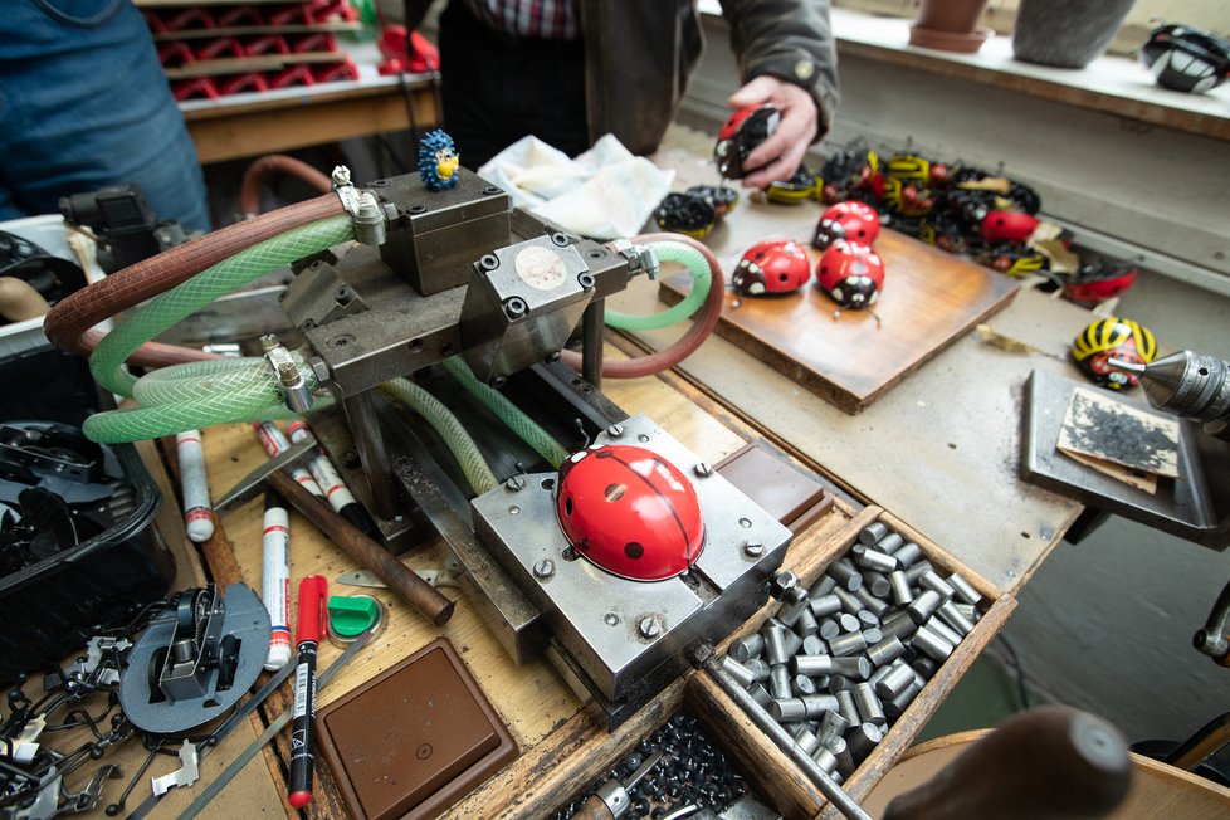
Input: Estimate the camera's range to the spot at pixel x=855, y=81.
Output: 107.8 cm
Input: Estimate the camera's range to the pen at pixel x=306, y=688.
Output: 38.3 cm
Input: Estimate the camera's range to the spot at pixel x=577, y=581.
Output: 37.7 cm
